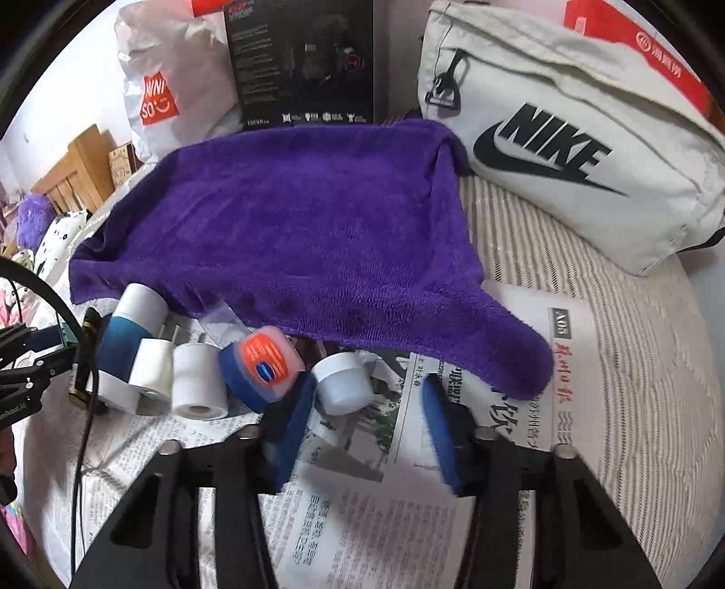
[INFO] which nearer the spot at pixel (578, 293) vs the spot at pixel (470, 223): spot at pixel (578, 293)
[INFO] depth reading for the spot at pixel (361, 113) (inches): 12
[INFO] Distance (the spot at pixel (578, 293), the spot at pixel (305, 510)) (inches): 9
[INFO] larger camera distance the spot at pixel (305, 510) or the spot at pixel (224, 220): spot at pixel (224, 220)
[INFO] camera-to-spot at pixel (313, 499) distance (inches): 4
